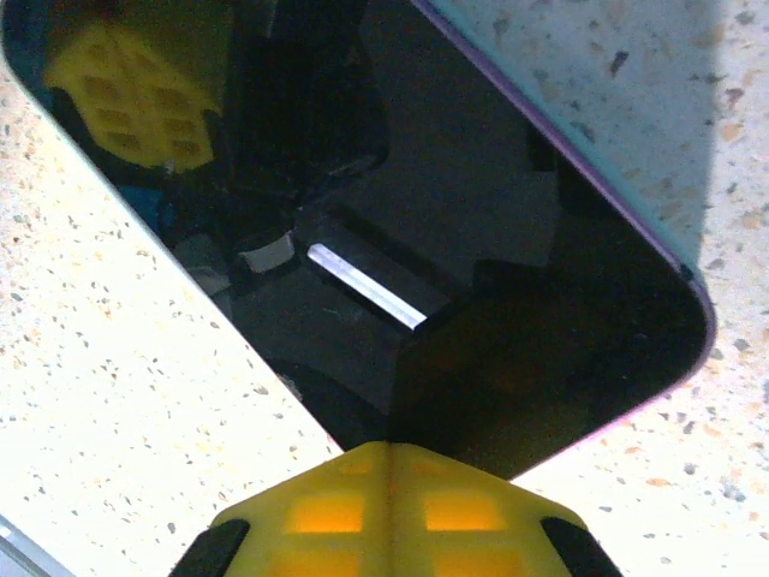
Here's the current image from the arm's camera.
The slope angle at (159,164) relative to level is 1 degree.
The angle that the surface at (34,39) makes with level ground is 22 degrees.
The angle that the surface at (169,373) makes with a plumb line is 90 degrees.
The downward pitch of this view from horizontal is 63 degrees.
